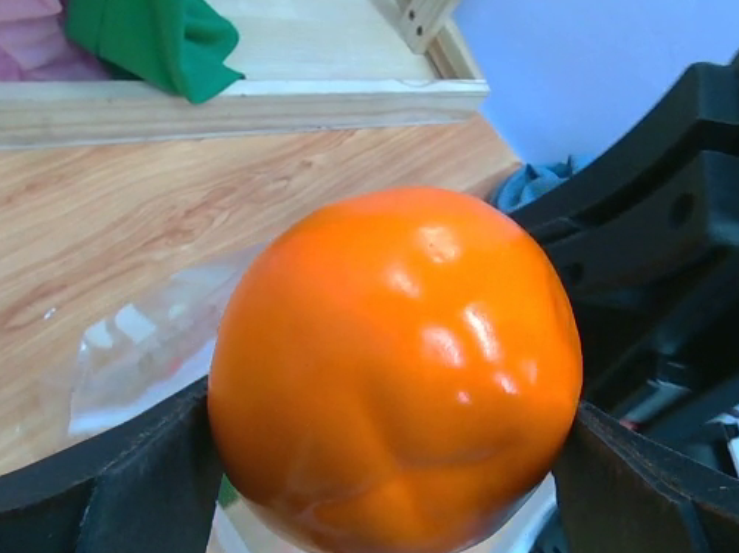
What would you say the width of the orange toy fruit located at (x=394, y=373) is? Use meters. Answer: 0.077m
